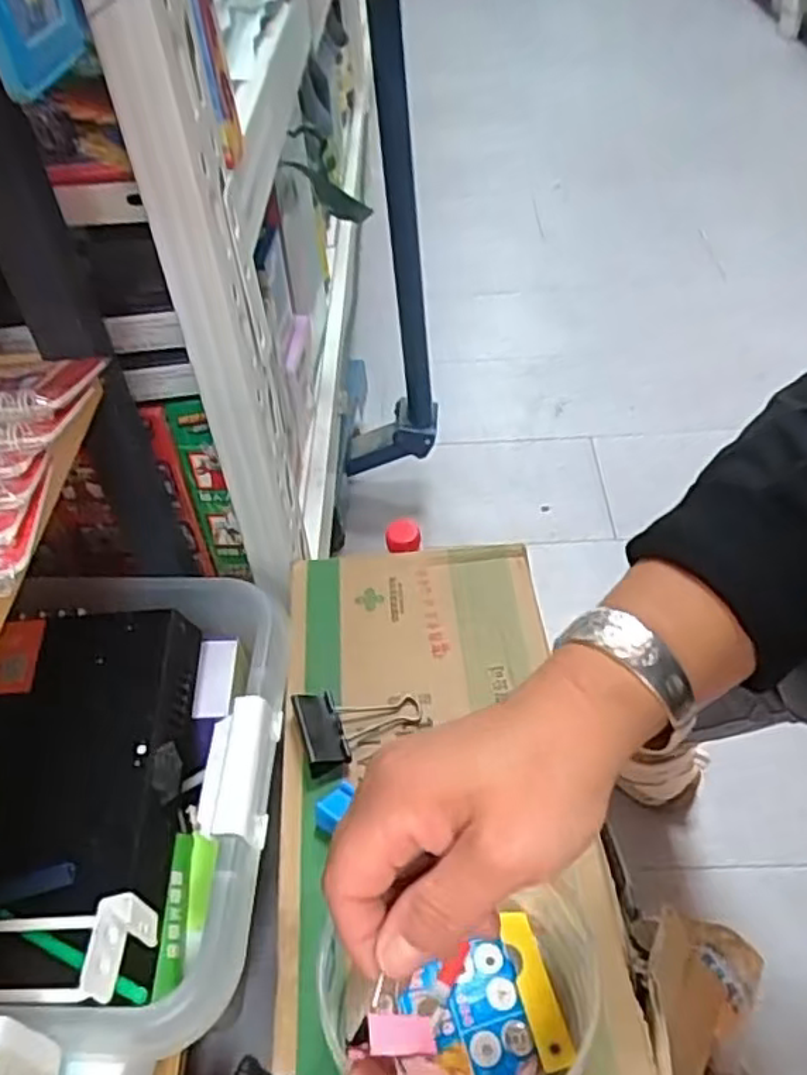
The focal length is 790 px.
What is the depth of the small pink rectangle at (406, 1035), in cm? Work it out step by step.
Edge pixels: (368, 1035), (435, 1035)
Physical span ~ 2.1 cm
Apparent span = 435 - 368 = 67 px
Depth = focal length * physical span / apparent span = 790 * 2.1 / 67 = 24.8 cm
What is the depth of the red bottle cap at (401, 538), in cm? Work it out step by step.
Edge pixels: (384, 535), (421, 535)
Physical span ~ 3.4 cm
Apparent span = 421 - 384 = 37 px
Depth = focal length * physical span / apparent span = 790 * 3.4 / 37 = 72.6 cm
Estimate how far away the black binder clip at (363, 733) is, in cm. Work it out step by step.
Edge pixels: (304, 751), (431, 718)
Physical span ~ 8.4 cm
Apparent span = sqrt((431 - 304)**2 + (751 - 718)**2) = 131 px
Depth = focal length * physical span / apparent span = 790 * 8.4 / 131 = 50.7 cm
